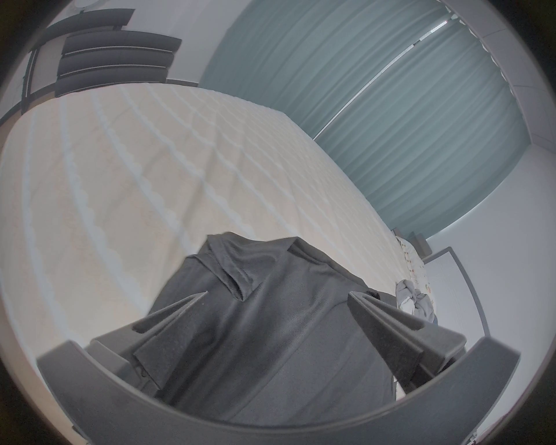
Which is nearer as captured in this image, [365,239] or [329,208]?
[329,208]

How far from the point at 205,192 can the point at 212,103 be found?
0.401 m

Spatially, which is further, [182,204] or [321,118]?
[321,118]

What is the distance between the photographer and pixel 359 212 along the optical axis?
26.26 inches

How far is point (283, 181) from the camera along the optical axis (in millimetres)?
352

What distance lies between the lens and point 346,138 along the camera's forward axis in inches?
47.03

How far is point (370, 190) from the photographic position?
1.342 meters

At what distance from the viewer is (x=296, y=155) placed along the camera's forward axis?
0.536 metres

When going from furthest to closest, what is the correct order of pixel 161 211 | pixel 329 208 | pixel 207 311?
pixel 329 208
pixel 161 211
pixel 207 311

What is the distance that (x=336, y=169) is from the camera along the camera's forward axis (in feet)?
3.014

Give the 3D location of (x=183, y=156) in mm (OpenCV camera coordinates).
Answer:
(-150, -106, 203)

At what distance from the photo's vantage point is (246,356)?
0.114 meters

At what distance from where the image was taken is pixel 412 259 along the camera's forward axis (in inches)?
36.13

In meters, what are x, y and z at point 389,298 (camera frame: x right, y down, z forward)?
(0.334, 0.227, 0.349)

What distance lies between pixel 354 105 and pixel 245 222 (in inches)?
58.60

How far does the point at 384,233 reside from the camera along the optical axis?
848 millimetres

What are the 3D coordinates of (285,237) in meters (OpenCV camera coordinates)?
(0.014, 0.025, 0.248)

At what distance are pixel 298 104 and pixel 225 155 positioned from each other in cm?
138.1

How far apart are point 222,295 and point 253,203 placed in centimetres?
15.0

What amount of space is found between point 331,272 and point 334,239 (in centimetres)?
11.2

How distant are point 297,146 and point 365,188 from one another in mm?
1069

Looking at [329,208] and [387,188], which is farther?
[387,188]

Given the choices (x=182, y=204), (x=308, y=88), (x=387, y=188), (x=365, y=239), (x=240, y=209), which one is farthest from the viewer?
(x=387, y=188)
